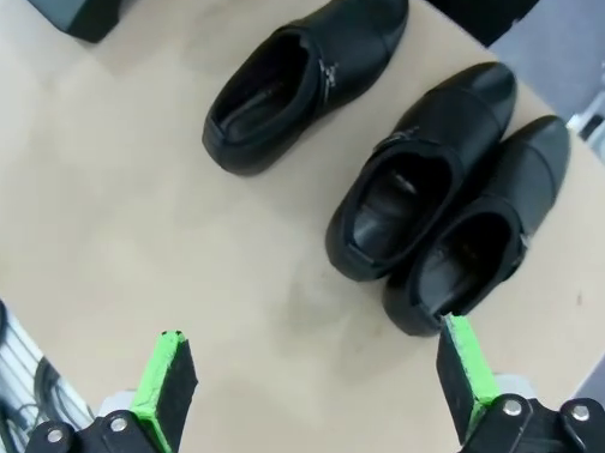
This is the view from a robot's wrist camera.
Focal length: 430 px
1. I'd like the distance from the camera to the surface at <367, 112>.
43.3 cm.
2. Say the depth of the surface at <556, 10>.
135.7 cm.
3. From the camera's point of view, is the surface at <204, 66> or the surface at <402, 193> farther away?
The surface at <204, 66>.
